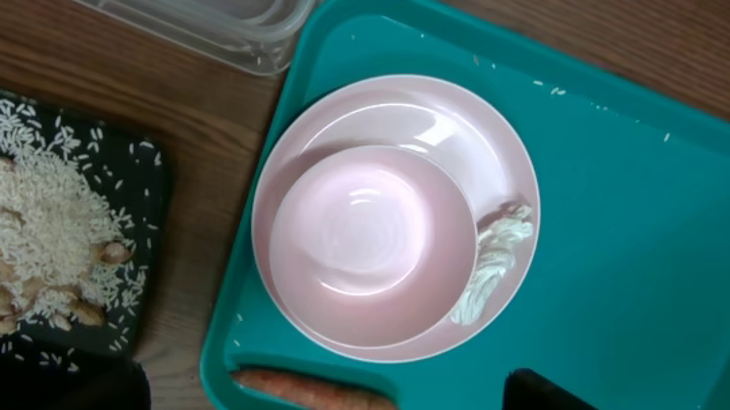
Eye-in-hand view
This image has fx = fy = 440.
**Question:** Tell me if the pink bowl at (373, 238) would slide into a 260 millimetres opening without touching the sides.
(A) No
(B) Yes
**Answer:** B

